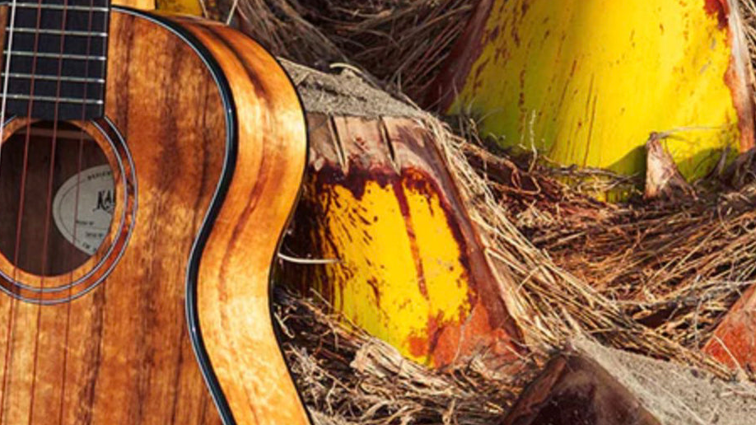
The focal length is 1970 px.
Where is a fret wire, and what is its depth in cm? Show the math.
Location: (53, 78)
Edges: (1, 74), (105, 81)
Span in pixels = sqrt((105 - 1)^2 + (81 - 74)^2) = 104 px
Real span: about 4.4 cm
Distance from the camera = focal length * real span / span in pixels = 1970 * 4.4 / 104 = 83.3 cm
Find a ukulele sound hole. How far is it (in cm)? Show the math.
Location: (53, 199)
Edges: (49, 276), (53, 123)
Span in pixels = sqrt((53 - 49)^2 + (276 - 123)^2) = 153 px
Real span: about 6.8 cm
Distance from the camera = focal length * real span / span in pixels = 1970 * 6.8 / 153 = 87.6 cm
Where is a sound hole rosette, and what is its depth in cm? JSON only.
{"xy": [2, 260], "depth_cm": 84.8}
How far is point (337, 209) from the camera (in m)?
0.886
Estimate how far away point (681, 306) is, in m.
0.880
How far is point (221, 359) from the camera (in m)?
0.814
